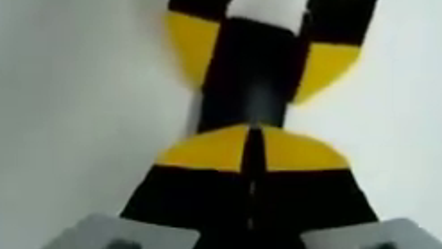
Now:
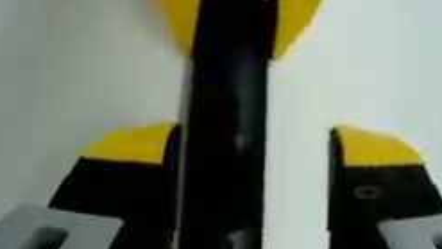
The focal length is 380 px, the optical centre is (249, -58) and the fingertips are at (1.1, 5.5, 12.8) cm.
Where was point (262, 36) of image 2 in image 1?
[284, 77]
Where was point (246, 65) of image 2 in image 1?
[262, 101]
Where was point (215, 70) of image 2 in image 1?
[228, 105]
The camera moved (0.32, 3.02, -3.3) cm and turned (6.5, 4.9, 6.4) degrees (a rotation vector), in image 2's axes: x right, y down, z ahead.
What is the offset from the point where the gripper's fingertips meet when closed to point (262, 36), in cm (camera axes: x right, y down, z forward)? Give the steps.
Same point in image 1: (284, 77)
Lens distortion: small
Corrected for the turn = (284, 77) rotated by (-6.5, -4.9, -6.4) degrees = (270, 124)
Shift in y = 124 - 36 = 88 px
Pixels from centre = 124 - (-58) = 182 px
Depth = (focal length × move down - pixels from centre × move ahead) / shift = (380 × 3.02 - 182 × (-3.3)) / 88 = (1147.6 - (-600.6)) / 88 = 1748.2 / 88 = 19.9 cm
Right of the camera = (x - centre x) × depth / focal length = (262 - 249) × 19.9 / 380 = 0.7 cm
Down from the camera = (y - centre y) × depth / focal length = (36 - (-58)) × 19.9 / 380 = 4.9 cm
From the fingertips = (right, down, depth) - fingertips = (0.7, 4.9, 19.9) - (1.1, 5.5, 12.8) = (-0.4, -0.6, 7.1) cm
If I closed now, would that point be between the fingertips? no
